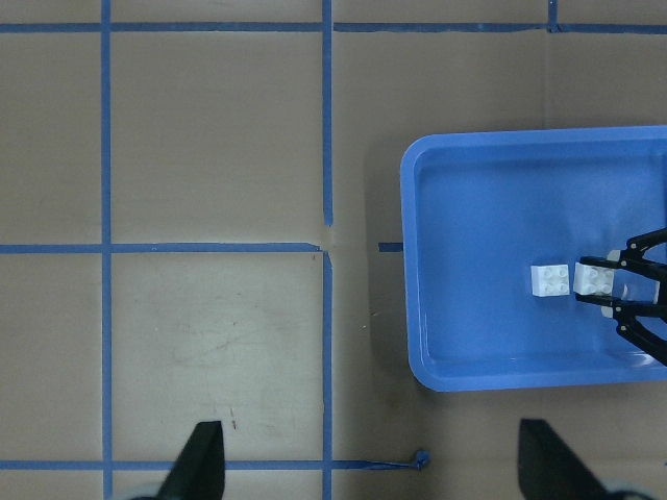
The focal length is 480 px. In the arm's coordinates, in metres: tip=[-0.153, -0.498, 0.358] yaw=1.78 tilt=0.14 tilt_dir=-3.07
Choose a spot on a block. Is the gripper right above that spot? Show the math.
Block: pixel (549, 280)
Where the gripper would land: (345, 312)
Offset right in the picture ≈ 0.216 m
Offset up in the picture ≈ 0.031 m
Picture right, in the arm's axes = (cos(yaw), sin(yaw)) = (cos(1.78), sin(1.78)) = (-0.208, 0.978)
Picture up, in the arm's axes = (-sin(yaw), cos(yaw)) = (-0.978, -0.208)
Move = offset right * picture right + offset up * picture up = 0.216 * (-0.208, 0.978) + 0.031 * (-0.978, -0.208) = (-0.075, 0.205) m
Target = tip + move = (-0.153, -0.498) + (-0.075, 0.205) = (-0.228, -0.293) m
Length of the move = sqrt((-0.075)^2 + 0.205^2) = 0.218 m
Lined up (within 0.02 m)? 0.218 >= 0.02, so no
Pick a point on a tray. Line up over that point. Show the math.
Tray: pixel (498, 203)
Where the gripper would land: (345, 312)
Offset right in the picture ≈ 0.171 m
Offset up in the picture ≈ 0.115 m
Picture right, in the arm's axes = (cos(yaw), sin(yaw)) = (cos(1.78), sin(1.78)) = (-0.208, 0.978)
Picture up, in the arm's axes = (-sin(yaw), cos(yaw)) = (-0.978, -0.208)
Move = offset right * picture right + offset up * picture up = 0.171 * (-0.208, 0.978) + 0.115 * (-0.978, -0.208) = (-0.148, 0.143) m
Target = tip + move = (-0.153, -0.498) + (-0.148, 0.143) = (-0.301, -0.355) m
Length of the move = sqrt((-0.148)^2 + 0.143^2) = 0.206 m
Lined up before moving (within 0.02 m)? 0.206 >= 0.02, so no
